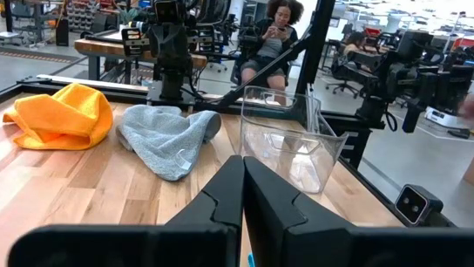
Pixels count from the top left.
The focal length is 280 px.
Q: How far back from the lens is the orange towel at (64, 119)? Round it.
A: ~46 centimetres
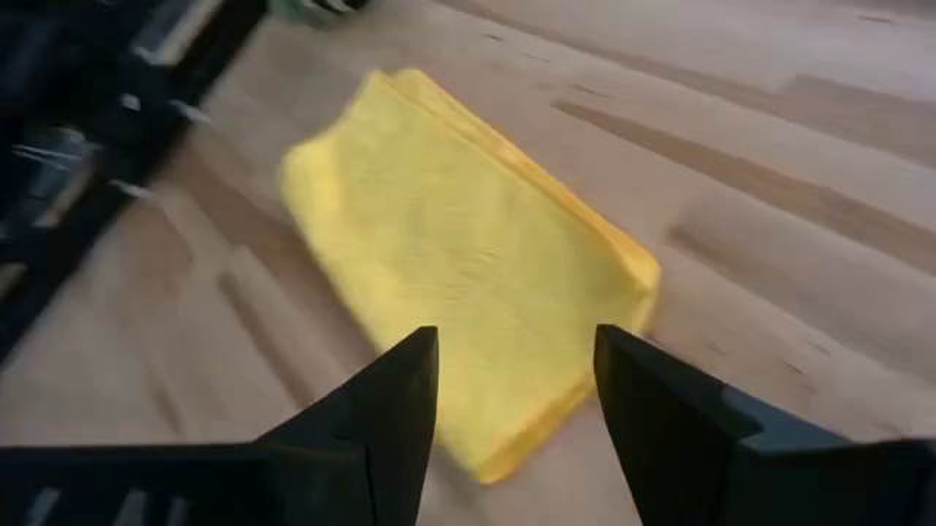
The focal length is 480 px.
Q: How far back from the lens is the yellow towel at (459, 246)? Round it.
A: ~31 centimetres
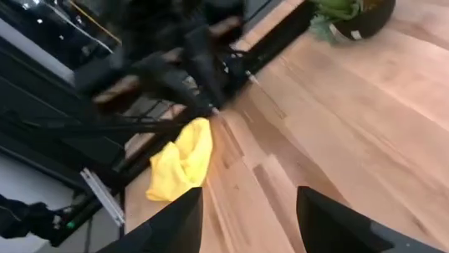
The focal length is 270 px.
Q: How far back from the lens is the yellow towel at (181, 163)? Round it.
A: ~54 centimetres
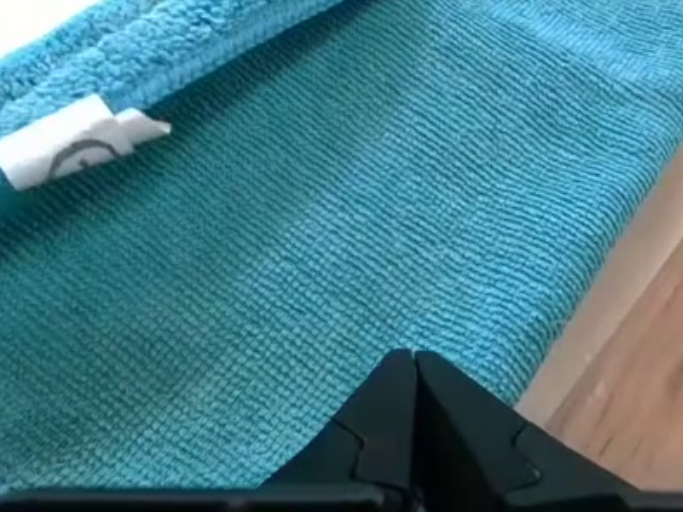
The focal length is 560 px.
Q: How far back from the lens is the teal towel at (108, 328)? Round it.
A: ~11 centimetres
